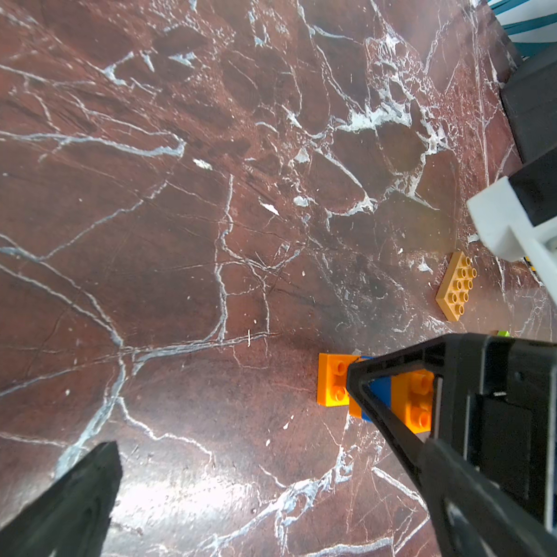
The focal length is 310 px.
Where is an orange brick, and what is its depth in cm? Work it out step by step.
Pixel: (456, 286)
Edge pixels: (445, 316), (467, 256)
Apparent span = √((467 - 445)² + (316 - 256)²) = 64 px
Actual span ≈ 6.6 cm
Depth = focal length · actual span / apparent span = 310 · 6.6 / 64 = 32.0 cm
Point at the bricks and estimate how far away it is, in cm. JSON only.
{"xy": [333, 386], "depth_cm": 20.9}
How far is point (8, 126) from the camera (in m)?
0.131
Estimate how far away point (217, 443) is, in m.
0.171
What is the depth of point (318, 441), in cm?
21.2
